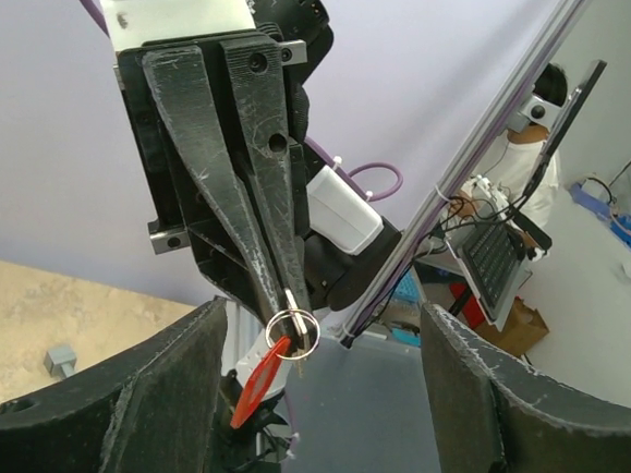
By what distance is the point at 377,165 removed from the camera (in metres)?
0.84

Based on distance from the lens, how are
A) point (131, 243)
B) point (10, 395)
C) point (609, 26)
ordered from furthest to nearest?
point (609, 26) → point (131, 243) → point (10, 395)

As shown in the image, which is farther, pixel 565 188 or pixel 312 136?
pixel 565 188

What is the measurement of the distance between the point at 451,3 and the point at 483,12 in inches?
2.18

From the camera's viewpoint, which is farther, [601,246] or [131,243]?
[601,246]

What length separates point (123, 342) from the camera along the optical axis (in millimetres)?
832

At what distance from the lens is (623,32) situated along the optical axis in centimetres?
232.4

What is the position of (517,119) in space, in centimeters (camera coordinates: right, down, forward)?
(34.7, -20.2, 77.9)

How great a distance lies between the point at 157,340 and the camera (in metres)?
0.11

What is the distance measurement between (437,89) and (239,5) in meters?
0.64

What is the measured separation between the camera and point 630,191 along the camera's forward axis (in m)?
2.73

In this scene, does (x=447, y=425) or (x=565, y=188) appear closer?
(x=447, y=425)

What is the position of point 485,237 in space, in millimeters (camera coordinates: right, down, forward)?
(349, 1, 938)

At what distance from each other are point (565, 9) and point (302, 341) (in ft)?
2.50

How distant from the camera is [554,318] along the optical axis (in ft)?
9.01

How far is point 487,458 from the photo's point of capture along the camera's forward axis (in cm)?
7.8

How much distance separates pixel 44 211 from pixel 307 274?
55.0cm

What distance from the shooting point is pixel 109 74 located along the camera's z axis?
2.394 ft

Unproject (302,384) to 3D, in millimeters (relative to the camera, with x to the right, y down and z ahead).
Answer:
(-24, 290, 926)

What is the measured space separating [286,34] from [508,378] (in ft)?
0.79

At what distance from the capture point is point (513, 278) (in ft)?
3.23

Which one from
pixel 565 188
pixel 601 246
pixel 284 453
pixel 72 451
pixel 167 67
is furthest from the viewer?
pixel 565 188

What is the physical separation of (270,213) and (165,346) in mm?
88
